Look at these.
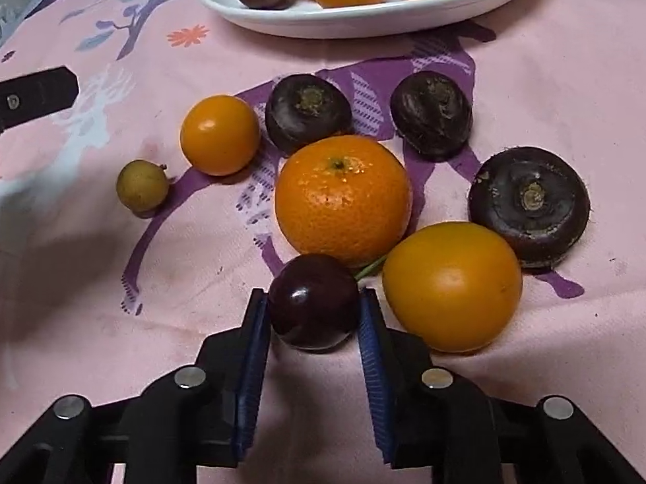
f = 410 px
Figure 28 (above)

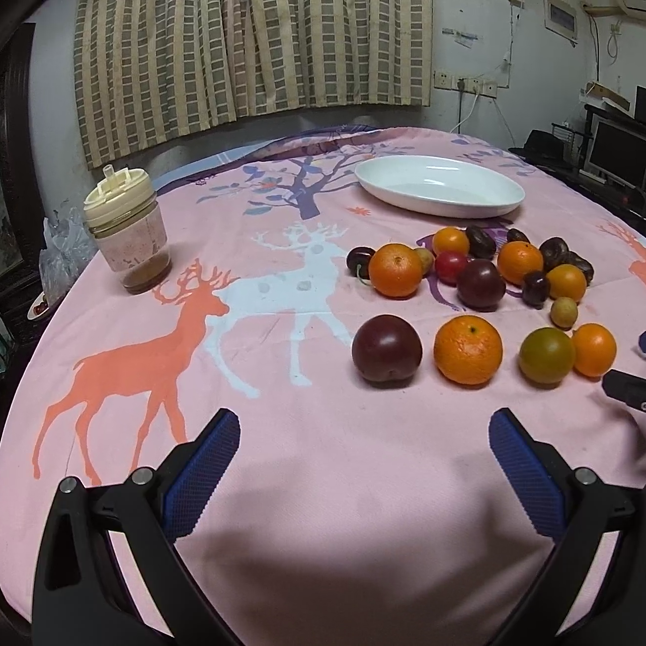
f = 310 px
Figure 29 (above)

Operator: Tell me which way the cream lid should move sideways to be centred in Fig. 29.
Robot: Right.
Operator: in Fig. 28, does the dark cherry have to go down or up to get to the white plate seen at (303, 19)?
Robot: Up.
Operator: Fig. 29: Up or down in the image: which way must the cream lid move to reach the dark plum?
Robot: Down.
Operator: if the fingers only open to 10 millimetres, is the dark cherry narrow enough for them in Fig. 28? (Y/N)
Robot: N.
